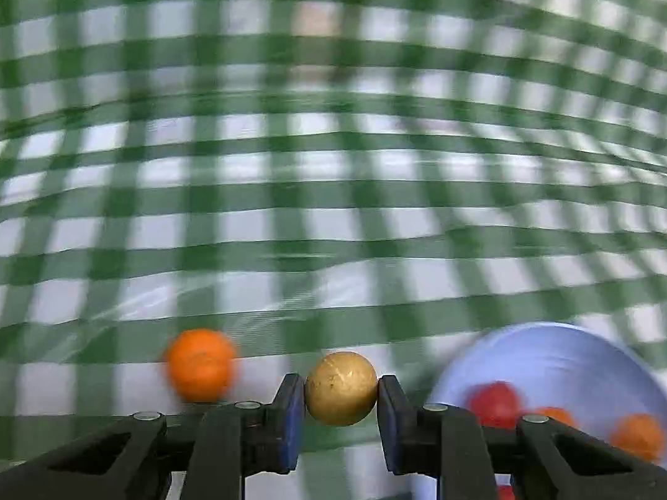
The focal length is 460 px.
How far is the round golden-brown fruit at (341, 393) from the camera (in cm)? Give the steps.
True size ≈ 2.4 cm
Edge pixels: (341, 351), (341, 426)
Size in the image = 426 − 351 = 75 px
Distance = focal length × true size ÷ size in the image = 460 × 2.4 ÷ 75 = 14.7 cm
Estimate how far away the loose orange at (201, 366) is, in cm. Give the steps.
True size ≈ 4.0 cm
Edge pixels: (201, 328), (201, 404)
Size in the image = 404 − 328 = 76 px
Distance = focal length × true size ÷ size in the image = 460 × 4.0 ÷ 76 = 24.2 cm
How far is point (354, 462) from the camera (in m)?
0.233
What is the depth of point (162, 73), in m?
0.352
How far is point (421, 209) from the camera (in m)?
0.354
